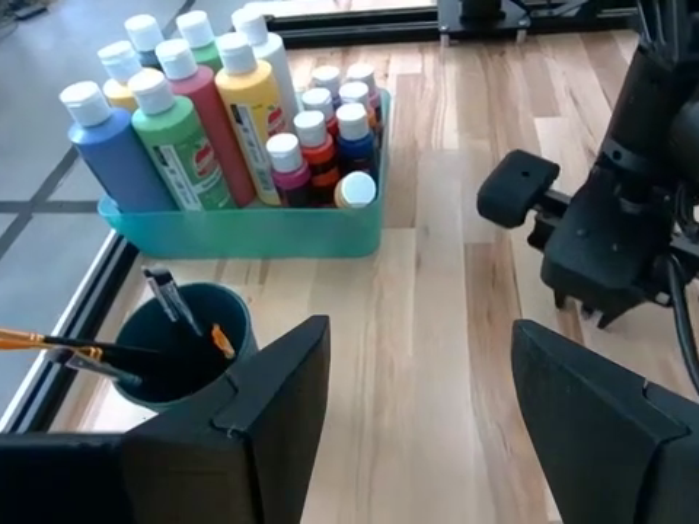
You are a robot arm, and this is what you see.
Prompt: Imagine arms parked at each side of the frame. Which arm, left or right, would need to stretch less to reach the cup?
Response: left

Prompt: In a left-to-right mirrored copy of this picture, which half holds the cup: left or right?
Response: right

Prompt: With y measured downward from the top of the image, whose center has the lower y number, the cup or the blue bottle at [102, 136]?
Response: the blue bottle

